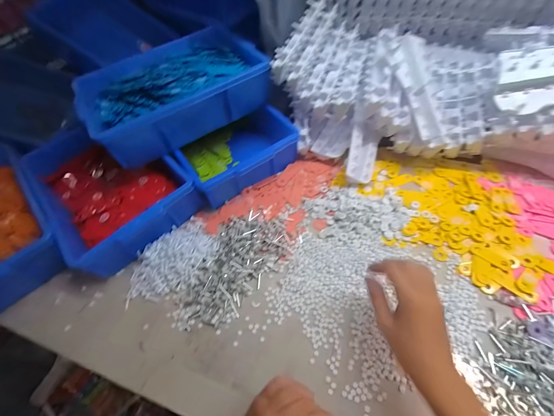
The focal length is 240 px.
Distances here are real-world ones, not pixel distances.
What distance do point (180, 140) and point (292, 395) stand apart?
18.79 inches

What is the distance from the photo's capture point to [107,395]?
0.78m

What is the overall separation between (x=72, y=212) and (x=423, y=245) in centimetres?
68.7

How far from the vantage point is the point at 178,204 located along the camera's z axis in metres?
0.47

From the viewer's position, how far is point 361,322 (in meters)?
0.40

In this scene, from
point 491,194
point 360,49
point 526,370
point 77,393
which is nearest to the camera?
point 526,370

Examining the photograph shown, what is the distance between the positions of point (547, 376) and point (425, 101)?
466 mm

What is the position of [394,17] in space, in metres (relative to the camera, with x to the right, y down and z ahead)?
(0.300, -0.487, 0.624)

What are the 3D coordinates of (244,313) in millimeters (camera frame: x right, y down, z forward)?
(-55, 182, 421)

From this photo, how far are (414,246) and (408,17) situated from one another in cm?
58.4

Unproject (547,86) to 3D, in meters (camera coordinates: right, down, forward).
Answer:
(0.460, -0.207, 0.415)

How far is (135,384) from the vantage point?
372 mm

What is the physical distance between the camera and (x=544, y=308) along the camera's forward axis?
38.6 cm

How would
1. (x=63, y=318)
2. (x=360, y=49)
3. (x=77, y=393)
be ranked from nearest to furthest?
(x=63, y=318) < (x=360, y=49) < (x=77, y=393)

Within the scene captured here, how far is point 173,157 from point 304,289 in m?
0.37

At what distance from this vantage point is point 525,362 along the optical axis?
0.35m

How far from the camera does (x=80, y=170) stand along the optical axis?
570mm

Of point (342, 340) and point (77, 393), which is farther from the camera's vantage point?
point (77, 393)

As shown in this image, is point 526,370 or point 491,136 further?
point 491,136

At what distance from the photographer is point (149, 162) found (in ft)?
1.70

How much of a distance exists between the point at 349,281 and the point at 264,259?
0.16m

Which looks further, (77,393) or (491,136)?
(77,393)

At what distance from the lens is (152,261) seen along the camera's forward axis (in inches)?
18.01
